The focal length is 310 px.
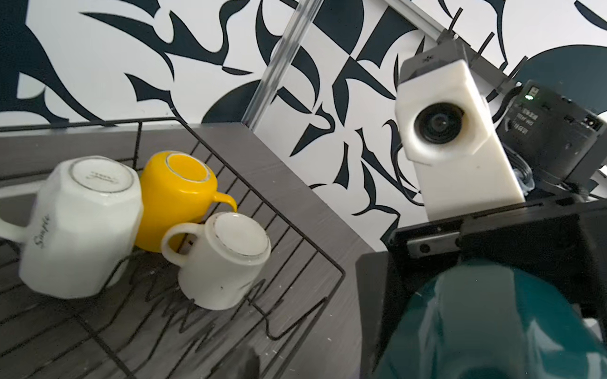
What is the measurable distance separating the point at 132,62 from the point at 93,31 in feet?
0.250

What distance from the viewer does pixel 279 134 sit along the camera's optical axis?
0.900m

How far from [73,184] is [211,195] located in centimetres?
14.1

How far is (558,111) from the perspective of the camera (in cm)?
16.8

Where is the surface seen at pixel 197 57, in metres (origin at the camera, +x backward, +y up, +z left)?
(-0.671, 0.249, 0.205)

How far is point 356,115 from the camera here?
772 millimetres

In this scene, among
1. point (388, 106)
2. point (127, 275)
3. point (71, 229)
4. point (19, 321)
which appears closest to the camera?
point (71, 229)

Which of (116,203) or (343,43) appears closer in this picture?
(116,203)

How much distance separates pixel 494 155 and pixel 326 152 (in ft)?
2.338

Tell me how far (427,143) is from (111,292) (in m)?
0.390

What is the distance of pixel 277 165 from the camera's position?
31.50 inches

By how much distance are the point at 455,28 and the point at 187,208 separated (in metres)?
0.613

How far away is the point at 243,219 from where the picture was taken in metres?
0.423

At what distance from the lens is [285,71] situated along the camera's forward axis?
85.2 cm

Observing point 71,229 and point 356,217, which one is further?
point 356,217

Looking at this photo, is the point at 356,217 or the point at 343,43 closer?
the point at 343,43

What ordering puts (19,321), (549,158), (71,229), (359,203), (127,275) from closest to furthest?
(549,158) → (71,229) → (19,321) → (127,275) → (359,203)

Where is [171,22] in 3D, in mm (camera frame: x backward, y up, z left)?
(-584, 271, 221)

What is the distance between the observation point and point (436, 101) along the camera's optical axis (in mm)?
117

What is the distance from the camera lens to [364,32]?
72.2 cm

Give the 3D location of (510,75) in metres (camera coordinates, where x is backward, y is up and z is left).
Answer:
(-0.549, 0.210, -0.406)

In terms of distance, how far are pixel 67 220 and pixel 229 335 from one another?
0.711 feet

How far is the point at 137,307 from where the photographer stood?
0.391 metres
